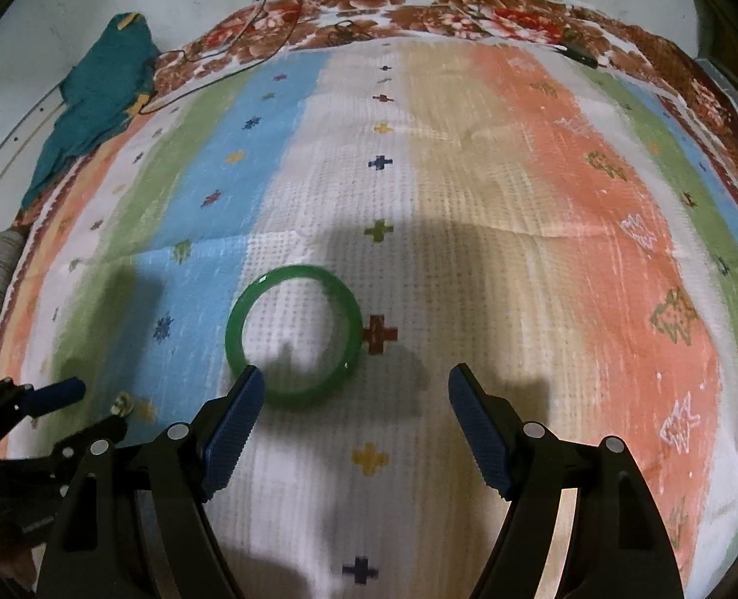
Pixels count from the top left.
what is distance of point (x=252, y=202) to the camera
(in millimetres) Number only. 200
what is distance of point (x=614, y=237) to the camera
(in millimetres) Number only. 146
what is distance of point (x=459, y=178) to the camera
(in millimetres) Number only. 181
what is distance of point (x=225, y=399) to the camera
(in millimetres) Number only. 85
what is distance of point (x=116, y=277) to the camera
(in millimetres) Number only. 194
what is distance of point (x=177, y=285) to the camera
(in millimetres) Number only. 177
